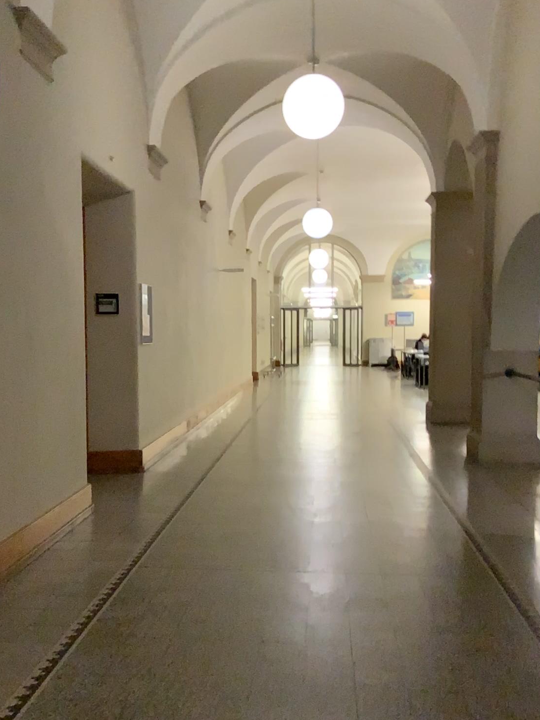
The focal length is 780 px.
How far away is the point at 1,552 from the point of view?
423 cm

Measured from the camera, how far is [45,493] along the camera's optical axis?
4.91 metres

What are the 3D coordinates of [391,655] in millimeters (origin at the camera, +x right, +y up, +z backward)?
(508, -1237, -3272)

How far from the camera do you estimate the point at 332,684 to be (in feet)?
9.81

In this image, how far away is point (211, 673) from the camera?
307 cm

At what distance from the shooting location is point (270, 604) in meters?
3.85

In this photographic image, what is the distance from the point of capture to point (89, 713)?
8.98 feet

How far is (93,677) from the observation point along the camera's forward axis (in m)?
3.02

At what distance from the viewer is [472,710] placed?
2.81 m

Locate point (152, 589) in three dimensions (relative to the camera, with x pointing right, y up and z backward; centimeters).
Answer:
(-61, -119, -403)

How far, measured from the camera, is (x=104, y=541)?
192 inches
